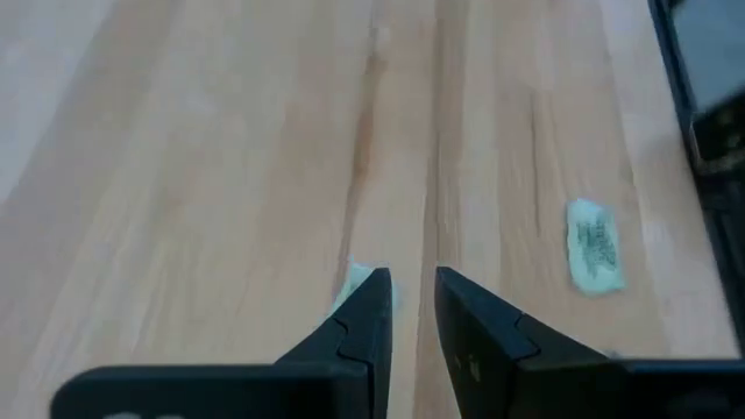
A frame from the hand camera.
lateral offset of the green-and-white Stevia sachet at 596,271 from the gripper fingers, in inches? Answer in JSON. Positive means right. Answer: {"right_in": 4.6}
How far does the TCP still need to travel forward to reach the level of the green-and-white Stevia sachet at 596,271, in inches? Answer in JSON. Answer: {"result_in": 3.7}
